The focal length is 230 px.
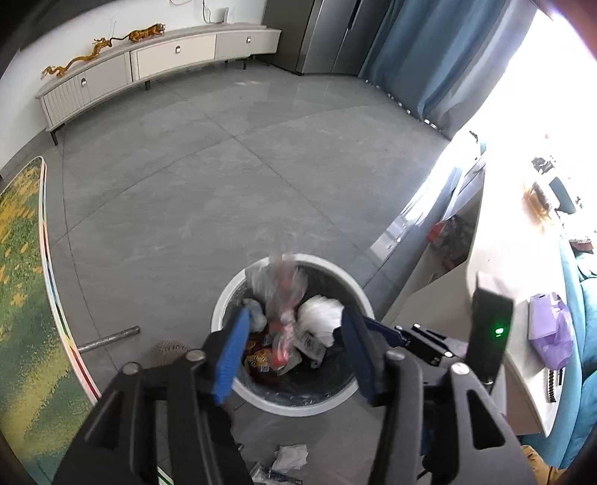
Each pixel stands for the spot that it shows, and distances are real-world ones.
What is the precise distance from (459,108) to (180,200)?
88.29 inches

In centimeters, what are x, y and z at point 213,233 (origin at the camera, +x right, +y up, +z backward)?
(-24.2, 5.4, -65.1)

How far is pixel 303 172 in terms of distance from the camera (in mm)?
862

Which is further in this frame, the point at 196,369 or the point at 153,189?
the point at 153,189

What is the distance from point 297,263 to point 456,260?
51.8 centimetres

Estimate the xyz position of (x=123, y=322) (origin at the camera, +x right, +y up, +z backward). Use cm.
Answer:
(-45.7, -18.9, -46.2)

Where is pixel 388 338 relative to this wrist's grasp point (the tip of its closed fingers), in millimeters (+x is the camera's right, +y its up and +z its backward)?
(92, -51, -69)

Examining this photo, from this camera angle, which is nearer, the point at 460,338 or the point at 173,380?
the point at 173,380

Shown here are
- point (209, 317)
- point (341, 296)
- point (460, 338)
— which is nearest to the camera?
point (460, 338)

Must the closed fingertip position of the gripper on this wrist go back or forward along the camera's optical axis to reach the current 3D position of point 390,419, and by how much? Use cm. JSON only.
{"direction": "back", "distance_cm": 8.0}

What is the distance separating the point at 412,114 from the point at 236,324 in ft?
7.548

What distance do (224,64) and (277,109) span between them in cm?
94.1

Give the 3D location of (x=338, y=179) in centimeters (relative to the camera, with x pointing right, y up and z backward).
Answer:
(17.7, 29.5, -89.4)

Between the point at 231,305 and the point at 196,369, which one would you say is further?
the point at 231,305

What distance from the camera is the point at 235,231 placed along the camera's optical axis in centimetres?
67.2

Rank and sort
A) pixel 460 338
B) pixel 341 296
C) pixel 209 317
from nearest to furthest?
pixel 460 338 < pixel 341 296 < pixel 209 317

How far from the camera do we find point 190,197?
2.268 feet

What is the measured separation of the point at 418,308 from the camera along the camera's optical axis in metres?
0.402

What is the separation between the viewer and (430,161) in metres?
1.248

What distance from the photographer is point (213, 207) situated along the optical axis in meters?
0.696

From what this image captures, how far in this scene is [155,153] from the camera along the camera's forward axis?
759 mm

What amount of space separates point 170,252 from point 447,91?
2255 mm

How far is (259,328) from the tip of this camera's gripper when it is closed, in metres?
0.299

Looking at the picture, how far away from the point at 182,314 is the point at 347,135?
1.131 meters

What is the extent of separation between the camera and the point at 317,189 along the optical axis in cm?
83.6

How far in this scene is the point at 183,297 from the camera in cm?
54.3

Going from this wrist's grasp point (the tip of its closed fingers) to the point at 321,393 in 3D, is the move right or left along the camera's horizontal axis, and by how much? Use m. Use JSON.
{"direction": "right", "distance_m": 0.040}
